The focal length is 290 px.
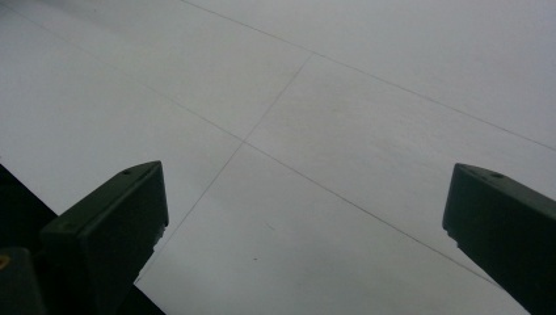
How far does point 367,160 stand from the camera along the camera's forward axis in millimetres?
182

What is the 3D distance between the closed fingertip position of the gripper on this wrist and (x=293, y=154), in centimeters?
7.7

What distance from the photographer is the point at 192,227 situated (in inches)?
6.93

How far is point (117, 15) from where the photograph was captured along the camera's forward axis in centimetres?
27.0

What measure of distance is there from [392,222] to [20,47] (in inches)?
13.82

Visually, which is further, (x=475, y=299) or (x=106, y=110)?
(x=106, y=110)

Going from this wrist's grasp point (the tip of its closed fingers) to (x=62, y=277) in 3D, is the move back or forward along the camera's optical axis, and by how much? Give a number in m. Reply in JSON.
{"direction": "back", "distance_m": 0.057}

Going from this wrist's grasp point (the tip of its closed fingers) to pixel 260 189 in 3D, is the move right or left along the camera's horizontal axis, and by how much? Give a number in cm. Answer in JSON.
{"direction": "left", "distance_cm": 2.0}

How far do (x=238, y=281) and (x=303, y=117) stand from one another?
113 millimetres

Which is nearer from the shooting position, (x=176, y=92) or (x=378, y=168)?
(x=378, y=168)

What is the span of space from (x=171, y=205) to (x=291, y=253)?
8.3 centimetres

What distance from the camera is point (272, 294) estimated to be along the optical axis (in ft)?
0.51

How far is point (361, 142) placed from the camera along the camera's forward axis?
0.19m

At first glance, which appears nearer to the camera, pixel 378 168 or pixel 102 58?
pixel 378 168

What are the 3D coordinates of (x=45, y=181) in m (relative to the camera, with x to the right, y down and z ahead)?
(-0.165, 0.018, 0.201)

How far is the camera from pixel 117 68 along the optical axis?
0.786 feet

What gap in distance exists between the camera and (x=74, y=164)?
0.670ft

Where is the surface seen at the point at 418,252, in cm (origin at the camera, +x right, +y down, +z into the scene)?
(7.8, 5.3, 15.6)

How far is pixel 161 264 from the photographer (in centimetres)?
16.8

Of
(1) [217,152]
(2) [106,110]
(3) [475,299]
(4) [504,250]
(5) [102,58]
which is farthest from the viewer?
(5) [102,58]

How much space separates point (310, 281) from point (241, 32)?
20.1 centimetres

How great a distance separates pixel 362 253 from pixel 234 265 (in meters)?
0.07

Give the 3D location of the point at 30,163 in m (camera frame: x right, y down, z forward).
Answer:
(-0.182, 0.005, 0.209)

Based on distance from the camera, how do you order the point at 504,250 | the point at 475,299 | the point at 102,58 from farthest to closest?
the point at 102,58, the point at 475,299, the point at 504,250

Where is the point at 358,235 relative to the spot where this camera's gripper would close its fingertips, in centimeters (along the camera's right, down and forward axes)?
(3.8, 3.8, 5.1)

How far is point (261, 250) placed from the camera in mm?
166

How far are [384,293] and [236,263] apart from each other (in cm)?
8.2
